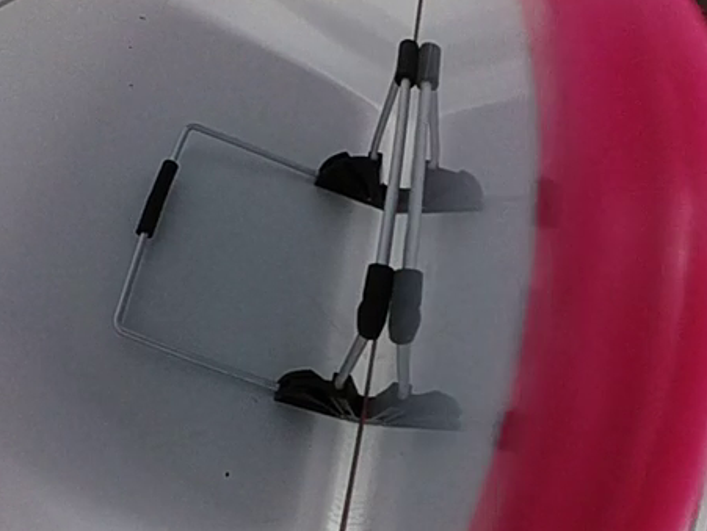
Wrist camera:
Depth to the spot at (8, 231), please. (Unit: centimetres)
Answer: ~27.2 cm
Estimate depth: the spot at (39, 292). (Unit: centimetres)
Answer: ~26.4 cm
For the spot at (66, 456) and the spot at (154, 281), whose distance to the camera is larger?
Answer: the spot at (154, 281)
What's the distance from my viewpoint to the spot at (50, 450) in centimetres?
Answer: ~22.9 cm
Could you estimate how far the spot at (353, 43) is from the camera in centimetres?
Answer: ~47.2 cm
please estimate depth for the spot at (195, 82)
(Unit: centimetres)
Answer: ~37.7 cm
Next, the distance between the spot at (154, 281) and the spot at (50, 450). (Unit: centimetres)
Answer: ~11.3 cm
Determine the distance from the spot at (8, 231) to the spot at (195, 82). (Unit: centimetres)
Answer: ~18.0 cm
